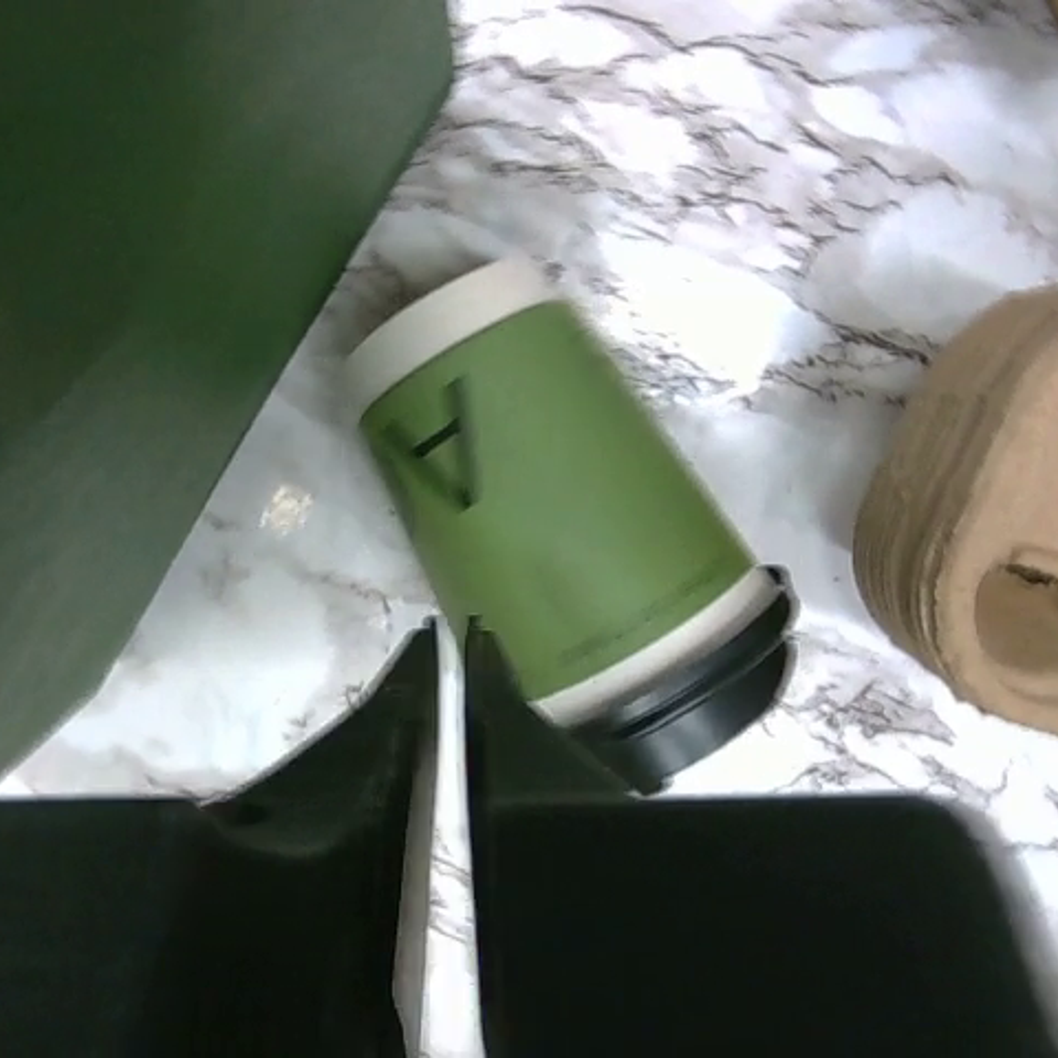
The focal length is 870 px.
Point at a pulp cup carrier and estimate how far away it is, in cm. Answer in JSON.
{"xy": [1043, 530], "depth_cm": 23.2}
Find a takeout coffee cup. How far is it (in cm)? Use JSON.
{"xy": [549, 516], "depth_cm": 20.3}
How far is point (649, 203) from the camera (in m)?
0.252
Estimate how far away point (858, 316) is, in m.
0.260
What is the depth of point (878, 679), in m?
0.290
